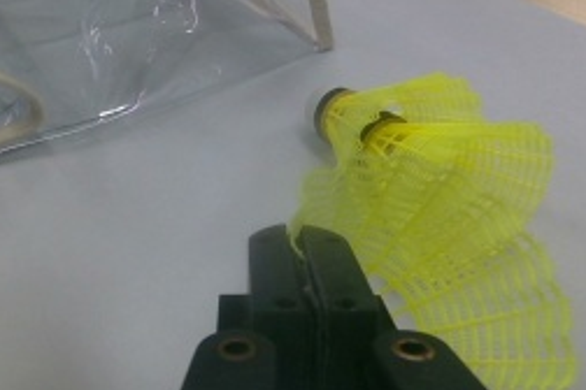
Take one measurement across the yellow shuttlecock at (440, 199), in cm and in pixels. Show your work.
Physical span ≈ 13.2 cm
Endpoints: (322, 100), (569, 308)
Apparent span = √((569 - 322)² + (308 - 100)²) = 323 px
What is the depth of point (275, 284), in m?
0.09
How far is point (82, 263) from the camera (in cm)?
20.8
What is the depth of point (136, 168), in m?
0.25
